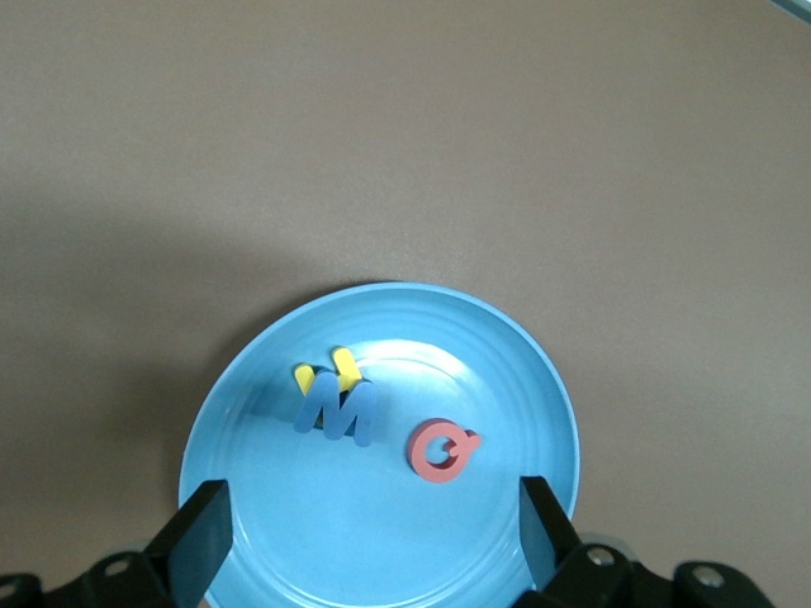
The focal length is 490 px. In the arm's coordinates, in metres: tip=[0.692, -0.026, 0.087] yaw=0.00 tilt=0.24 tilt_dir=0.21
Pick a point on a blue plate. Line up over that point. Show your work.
Blue plate: pixel (338, 526)
Spot straight below the gripper: (349, 421)
Gap right in the image ≈ -0.005 m
Gap up in the image ≈ -0.059 m
Image right, in the arm's axes = (cos(yaw), sin(yaw)) = (cos(0.00), sin(0.00)) = (1.000, 0.000)
Image up, in the arm's axes = (-sin(yaw), cos(yaw)) = (0.000, 1.000)
Move = gap right × image right + gap up × image up = -0.005 × (1.000, 0.000) + (-0.059) × (0.000, 1.000) = (-0.005, -0.059) m
Goal = tip + move = (0.692, -0.026) + (-0.005, -0.059) = (0.687, -0.085) m
Distance to move = √((-0.005)² + (-0.059)²) = 0.059 m
Lined up already (within 0.02 m)? 0.059 ≥ 0.02, so no
